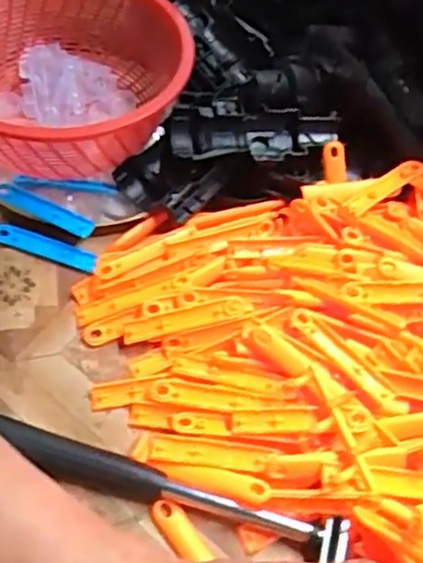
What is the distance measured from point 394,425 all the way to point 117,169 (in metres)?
0.249

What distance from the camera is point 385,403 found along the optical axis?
37.6 cm

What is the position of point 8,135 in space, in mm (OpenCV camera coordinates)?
(-124, -90, 389)

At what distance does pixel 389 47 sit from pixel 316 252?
0.169 metres

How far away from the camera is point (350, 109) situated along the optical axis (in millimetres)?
455

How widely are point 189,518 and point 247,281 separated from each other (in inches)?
5.64

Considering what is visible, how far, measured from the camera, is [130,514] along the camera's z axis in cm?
35.3

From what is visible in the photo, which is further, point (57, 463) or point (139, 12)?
point (139, 12)

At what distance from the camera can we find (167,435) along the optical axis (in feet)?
1.211

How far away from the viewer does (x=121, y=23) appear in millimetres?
505

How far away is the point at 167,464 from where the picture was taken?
14.08 inches

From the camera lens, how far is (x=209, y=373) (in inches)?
15.25

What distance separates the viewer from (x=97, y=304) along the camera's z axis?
416 millimetres

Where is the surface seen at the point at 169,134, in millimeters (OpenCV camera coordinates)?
(-30, -106, 457)

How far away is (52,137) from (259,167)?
0.477 feet

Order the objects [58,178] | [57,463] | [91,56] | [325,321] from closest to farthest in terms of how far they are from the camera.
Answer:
[57,463], [325,321], [58,178], [91,56]

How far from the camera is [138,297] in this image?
417 millimetres

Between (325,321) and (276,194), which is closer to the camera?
(325,321)

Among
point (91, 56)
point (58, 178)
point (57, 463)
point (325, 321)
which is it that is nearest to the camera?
point (57, 463)

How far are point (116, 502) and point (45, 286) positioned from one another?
0.479 ft

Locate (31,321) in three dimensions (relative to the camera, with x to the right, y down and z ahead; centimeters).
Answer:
(-11.4, 2.5, 41.0)

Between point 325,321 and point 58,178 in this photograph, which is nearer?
point 325,321

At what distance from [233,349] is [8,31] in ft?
1.022
